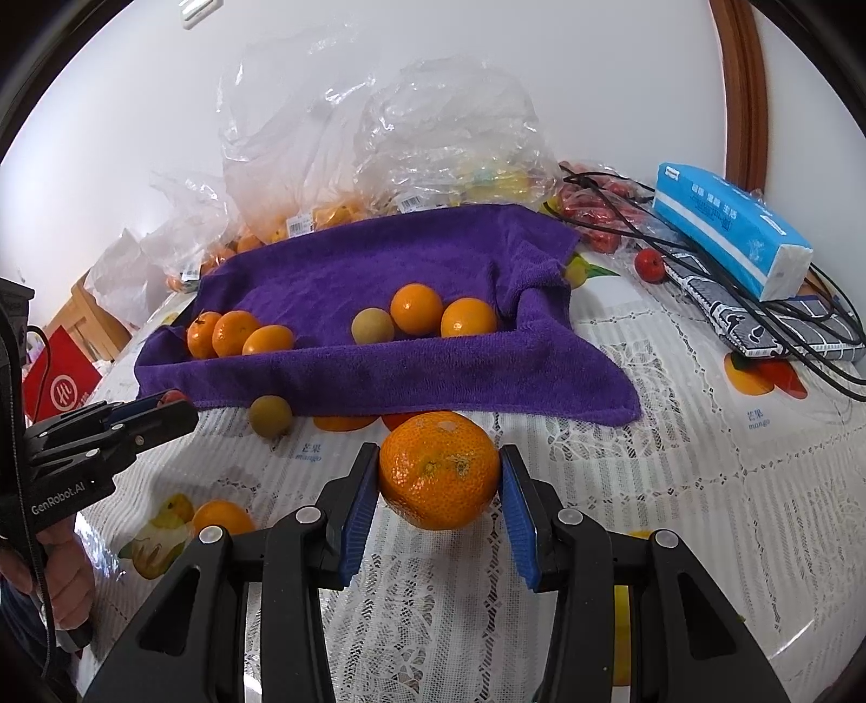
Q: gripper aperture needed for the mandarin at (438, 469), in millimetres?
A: 41 mm
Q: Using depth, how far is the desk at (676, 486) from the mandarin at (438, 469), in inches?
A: 4.2 in
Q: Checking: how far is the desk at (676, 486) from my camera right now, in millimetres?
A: 113 mm
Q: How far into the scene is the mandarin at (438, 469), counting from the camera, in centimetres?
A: 9.9 cm
